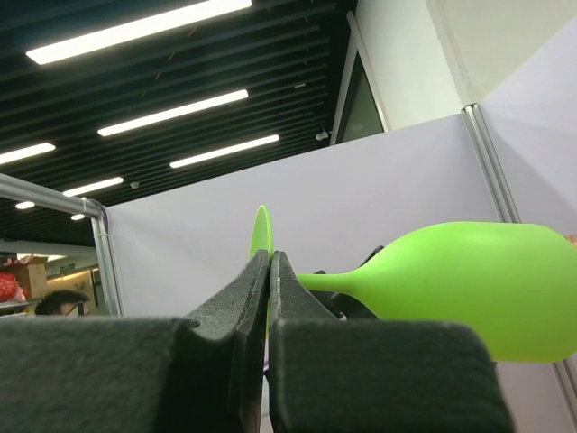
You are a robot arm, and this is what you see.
<question>Check whether the spot at pixel column 68, row 123 lies at a greater depth than the spot at pixel column 486, row 228. Return JSON.</question>
<answer>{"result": true}</answer>
<question>What's the distance from my viewpoint to the spot at pixel column 45, row 31 in m? Return JSON.</question>
<answer>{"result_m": 1.66}</answer>
<question>Which is closer to the camera if you compare the spot at pixel column 293, row 305 and the spot at pixel column 399, row 76? Return JSON.</question>
<answer>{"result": "spot at pixel column 293, row 305"}</answer>
<question>What is the depth value of the spot at pixel column 40, row 41 in m? Return JSON.</question>
<answer>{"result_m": 1.70}</answer>
<question>Depth of the spot at pixel column 70, row 179 from the viewer in m? Return JSON.</question>
<answer>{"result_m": 3.33}</answer>
<question>So how far is the spot at pixel column 399, row 76 from the spot at pixel column 45, row 31 in m? Return JSON.</question>
<answer>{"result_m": 1.71}</answer>
